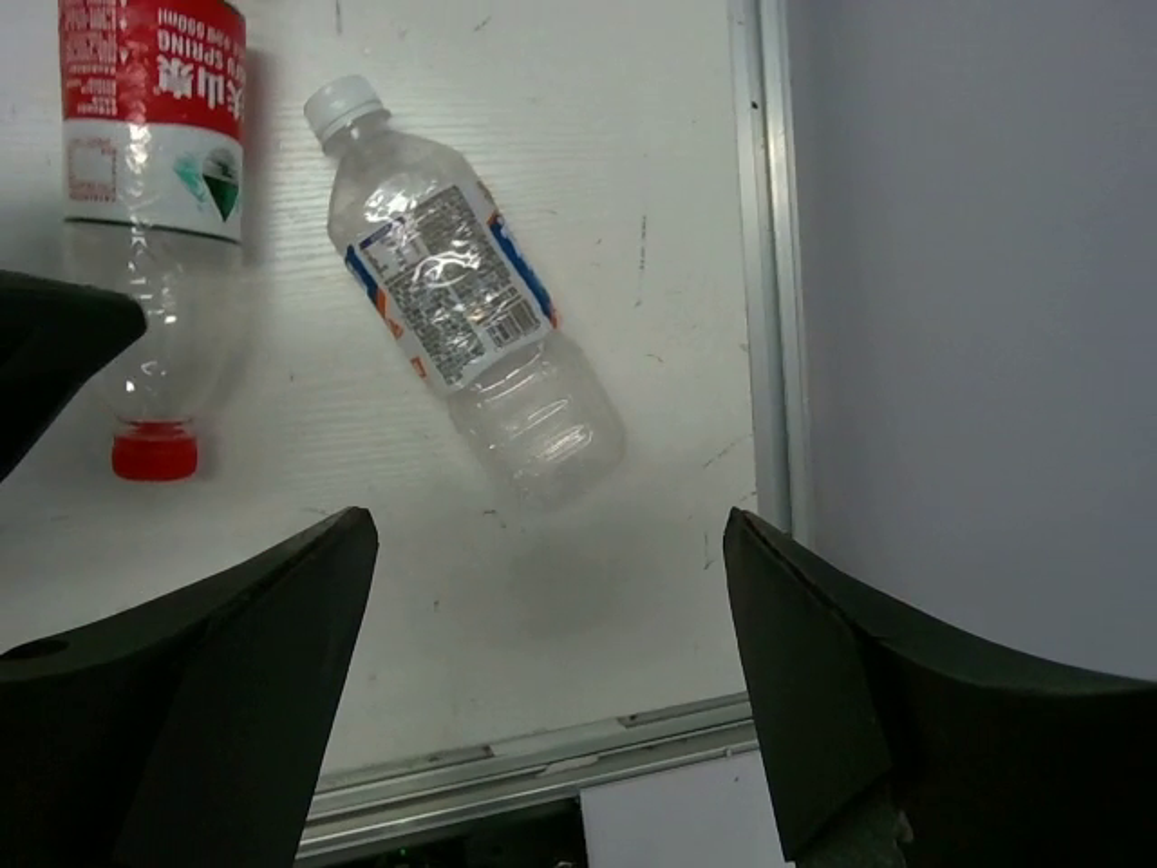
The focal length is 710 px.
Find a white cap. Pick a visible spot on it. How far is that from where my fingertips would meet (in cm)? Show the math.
Where the fingertips would meet: at (549, 523), depth ≈ 14.9 cm
White cap: at (348, 98), depth ≈ 28.1 cm
Forward = object depth - fingertip depth = 28.1 - 14.9 = 13.2 cm
Right of the fingertips ≈ -8.6 cm
Down from the fingertips ≈ -15.5 cm
Straight-line distance = sqrt(forward^2 + right^2 + down^2) = sqrt(13.2^2 + (-8.6)^2 + (-15.5)^2) = 22.1 cm
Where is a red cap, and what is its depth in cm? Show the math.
Position in the image: (158, 451)
Opposite edges: (155, 424), (155, 481)
Size in the image = 481 - 424 = 57 px
Physical size ≈ 2.4 cm
Distance from the camera = focal length * physical size / size in the image = 710 * 2.4 / 57 = 29.9 cm
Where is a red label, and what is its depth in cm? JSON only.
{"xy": [141, 62], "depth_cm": 25.1}
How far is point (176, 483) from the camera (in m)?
0.33
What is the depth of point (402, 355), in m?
0.34
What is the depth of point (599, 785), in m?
0.40
